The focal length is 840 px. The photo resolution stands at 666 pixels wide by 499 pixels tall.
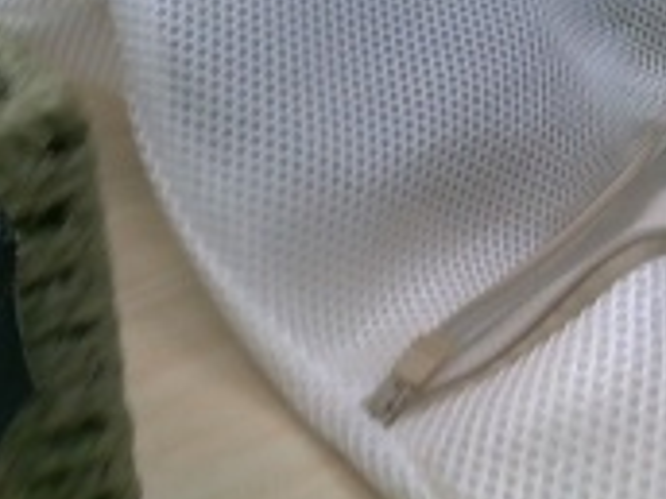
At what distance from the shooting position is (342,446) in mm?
212

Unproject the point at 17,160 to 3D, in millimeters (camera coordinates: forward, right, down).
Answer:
(107, -41, -12)

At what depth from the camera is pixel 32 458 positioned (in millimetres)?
135

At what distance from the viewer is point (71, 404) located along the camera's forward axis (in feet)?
0.44

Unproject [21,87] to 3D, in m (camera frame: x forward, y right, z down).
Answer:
(0.113, -0.043, -0.023)

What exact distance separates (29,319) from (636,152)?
24.1cm

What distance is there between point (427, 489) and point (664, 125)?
7.19 inches

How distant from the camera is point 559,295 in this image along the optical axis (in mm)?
269

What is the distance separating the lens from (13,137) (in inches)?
4.17

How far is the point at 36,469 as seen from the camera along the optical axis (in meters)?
0.14

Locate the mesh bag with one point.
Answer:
(396, 59)

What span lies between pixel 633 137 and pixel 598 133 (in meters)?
0.02

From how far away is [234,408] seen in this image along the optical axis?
0.22 m

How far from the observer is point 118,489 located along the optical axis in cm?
15.2

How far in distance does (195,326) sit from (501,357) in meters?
0.09
